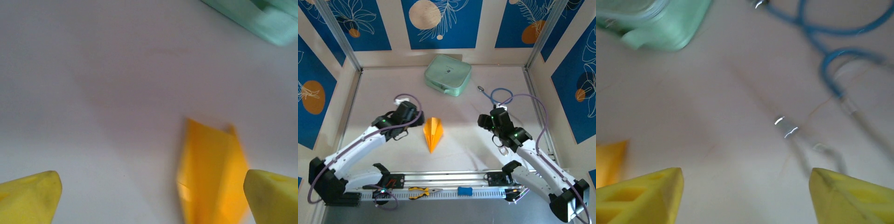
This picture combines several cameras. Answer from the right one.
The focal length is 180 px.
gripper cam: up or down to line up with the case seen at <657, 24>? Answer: Up
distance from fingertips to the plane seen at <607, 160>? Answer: 0.293 metres
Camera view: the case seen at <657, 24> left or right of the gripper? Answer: Left
